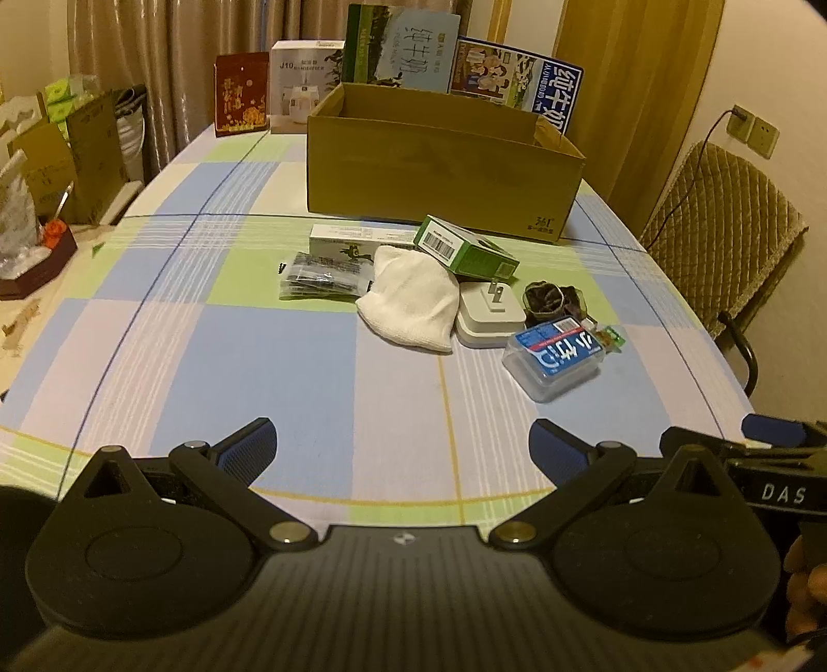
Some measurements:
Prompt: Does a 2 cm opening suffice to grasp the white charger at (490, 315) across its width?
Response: no

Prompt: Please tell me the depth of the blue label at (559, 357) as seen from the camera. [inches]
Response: Maybe 11.7 in.

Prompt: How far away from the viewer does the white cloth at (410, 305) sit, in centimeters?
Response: Close to 32.8 cm.

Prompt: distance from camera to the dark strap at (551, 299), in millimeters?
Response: I'd say 340 mm.

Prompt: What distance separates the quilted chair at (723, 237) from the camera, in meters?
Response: Approximately 0.684 m.

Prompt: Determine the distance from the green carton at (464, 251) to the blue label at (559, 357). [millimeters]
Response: Approximately 118 mm.

